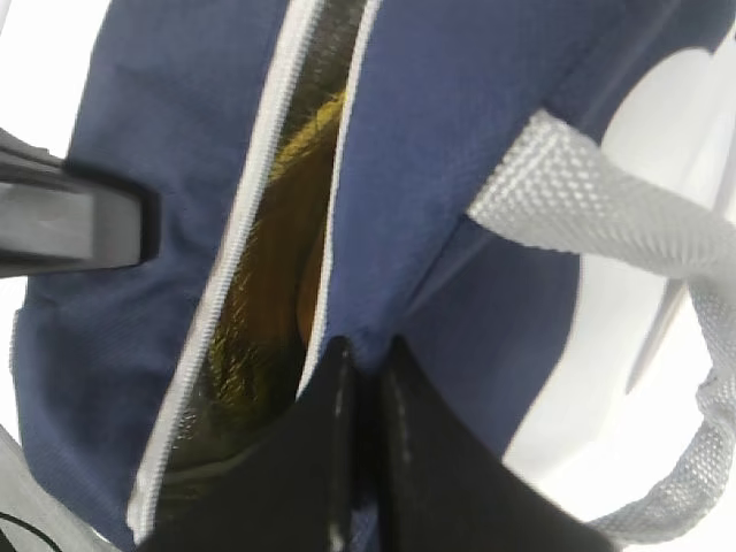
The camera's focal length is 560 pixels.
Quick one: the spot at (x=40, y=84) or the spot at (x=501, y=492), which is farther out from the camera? spot at (x=40, y=84)
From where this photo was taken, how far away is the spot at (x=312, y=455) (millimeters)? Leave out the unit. 75
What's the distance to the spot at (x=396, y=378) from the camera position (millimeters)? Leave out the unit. 96
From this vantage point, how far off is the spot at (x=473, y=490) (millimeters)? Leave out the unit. 67
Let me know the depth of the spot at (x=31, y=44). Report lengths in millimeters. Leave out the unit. 614
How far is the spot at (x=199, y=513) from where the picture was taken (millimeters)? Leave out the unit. 61
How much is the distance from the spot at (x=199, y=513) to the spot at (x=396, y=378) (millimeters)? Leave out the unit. 42
